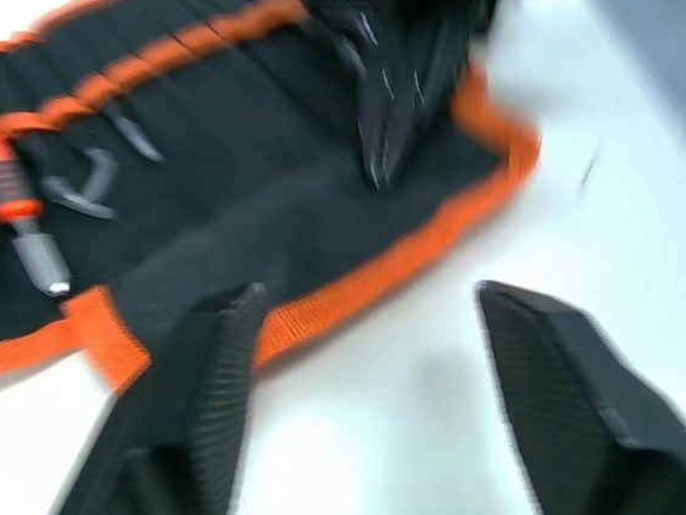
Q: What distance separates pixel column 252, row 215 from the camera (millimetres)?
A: 135 millimetres
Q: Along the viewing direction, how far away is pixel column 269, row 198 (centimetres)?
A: 13.8 centimetres
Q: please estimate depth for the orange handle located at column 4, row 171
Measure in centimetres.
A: 14.6 centimetres
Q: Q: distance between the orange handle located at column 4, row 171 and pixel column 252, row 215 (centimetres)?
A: 8.3 centimetres
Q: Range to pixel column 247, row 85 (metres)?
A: 0.173 metres
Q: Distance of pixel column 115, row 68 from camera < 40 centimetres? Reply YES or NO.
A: YES
